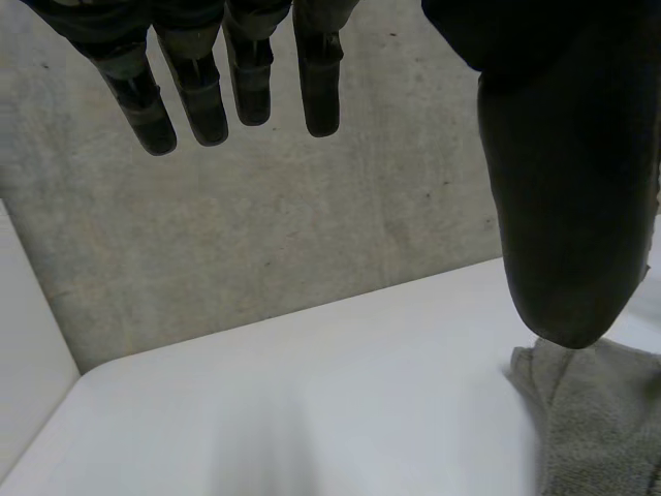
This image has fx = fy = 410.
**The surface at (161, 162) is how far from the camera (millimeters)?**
635 mm

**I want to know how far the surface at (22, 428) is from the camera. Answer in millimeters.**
521 mm

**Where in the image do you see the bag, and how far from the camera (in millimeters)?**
I don't see the bag anywhere in the frame.

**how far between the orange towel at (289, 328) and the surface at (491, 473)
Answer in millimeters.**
No orange towel in view, so I can't say.

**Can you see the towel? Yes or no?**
yes

